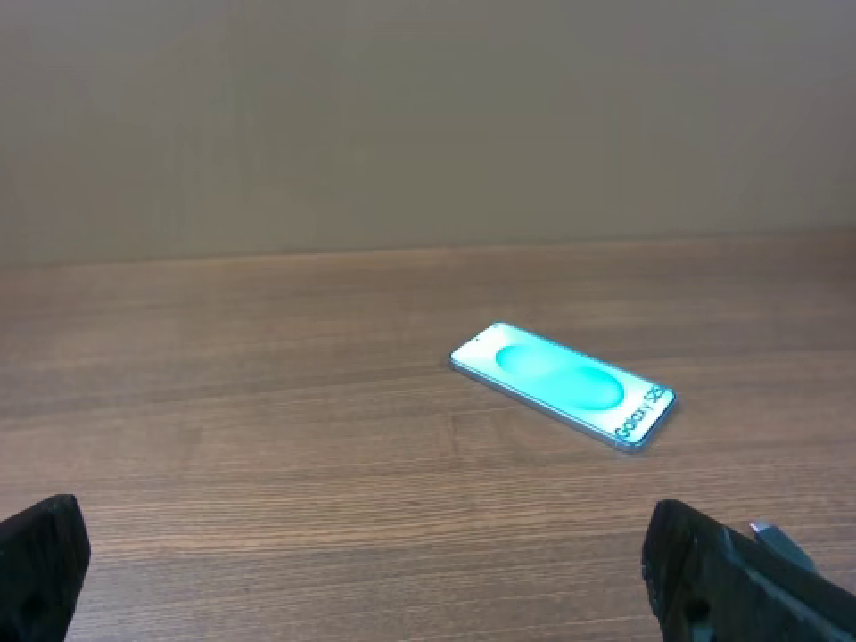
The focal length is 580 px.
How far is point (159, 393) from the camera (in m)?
0.412
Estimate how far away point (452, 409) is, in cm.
39.1
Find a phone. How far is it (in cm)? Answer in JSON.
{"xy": [578, 389], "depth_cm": 39.3}
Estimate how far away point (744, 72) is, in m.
0.557
